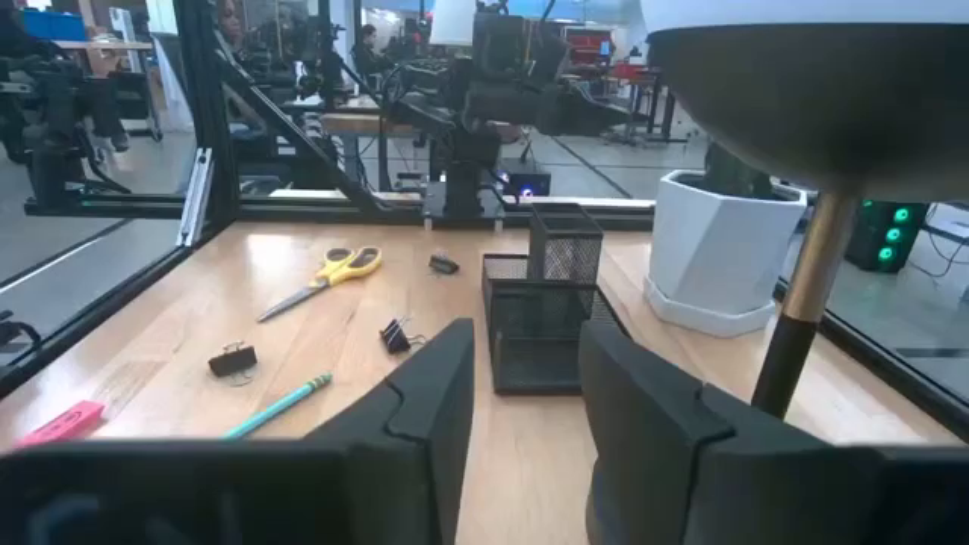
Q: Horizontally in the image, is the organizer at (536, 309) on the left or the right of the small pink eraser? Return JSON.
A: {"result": "right"}
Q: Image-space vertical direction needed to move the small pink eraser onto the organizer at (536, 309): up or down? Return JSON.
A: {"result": "up"}
